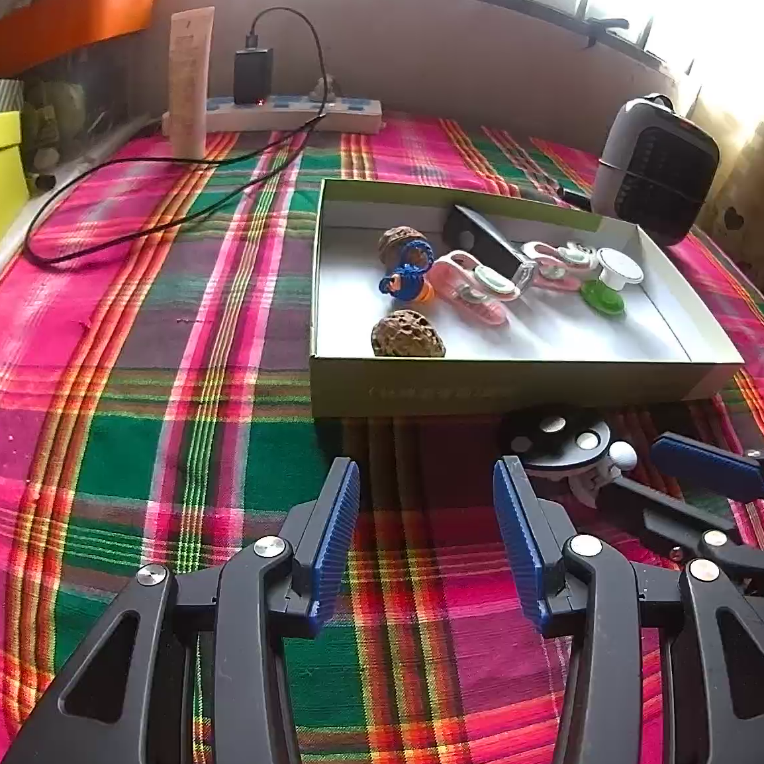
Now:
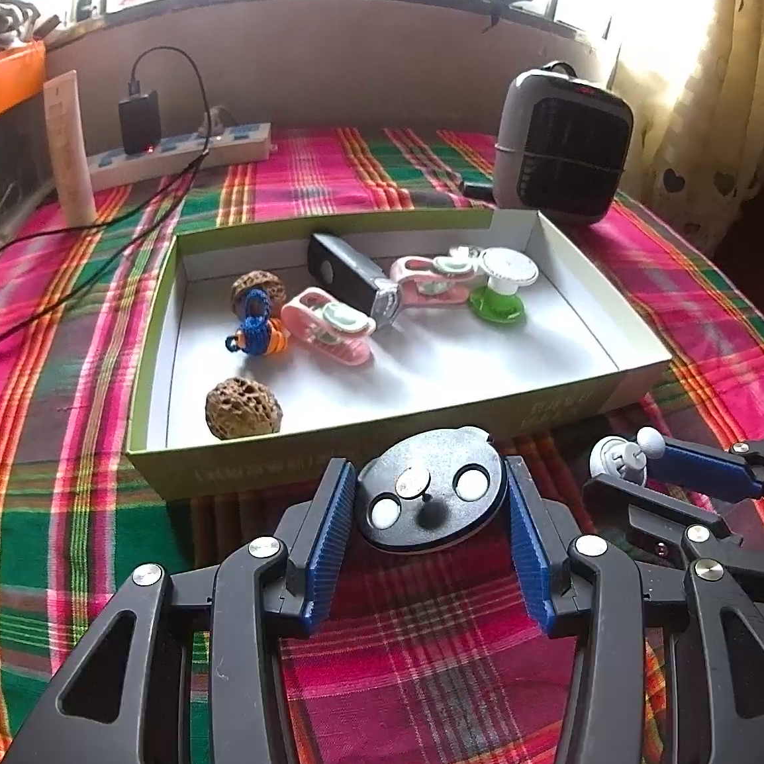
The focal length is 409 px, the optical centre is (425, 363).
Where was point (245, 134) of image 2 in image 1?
[359, 106]
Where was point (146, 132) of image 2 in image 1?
[258, 86]
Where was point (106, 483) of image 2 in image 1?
[240, 396]
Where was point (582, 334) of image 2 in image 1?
[668, 335]
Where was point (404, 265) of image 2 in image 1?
[534, 248]
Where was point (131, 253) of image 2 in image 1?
[252, 192]
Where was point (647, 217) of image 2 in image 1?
[713, 248]
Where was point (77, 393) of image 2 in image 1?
[201, 308]
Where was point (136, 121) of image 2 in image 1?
[249, 74]
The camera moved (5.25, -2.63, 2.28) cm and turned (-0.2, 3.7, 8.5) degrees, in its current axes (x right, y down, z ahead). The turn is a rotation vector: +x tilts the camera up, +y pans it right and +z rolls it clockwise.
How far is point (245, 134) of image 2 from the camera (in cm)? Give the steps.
Same point in image 1: (359, 106)
Lens distortion: too large to triangulate
Estimated depth ≈ 35.7 cm
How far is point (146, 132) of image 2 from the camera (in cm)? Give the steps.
Same point in image 1: (258, 86)
Lens distortion: too large to triangulate
Estimated depth ≈ 31.3 cm
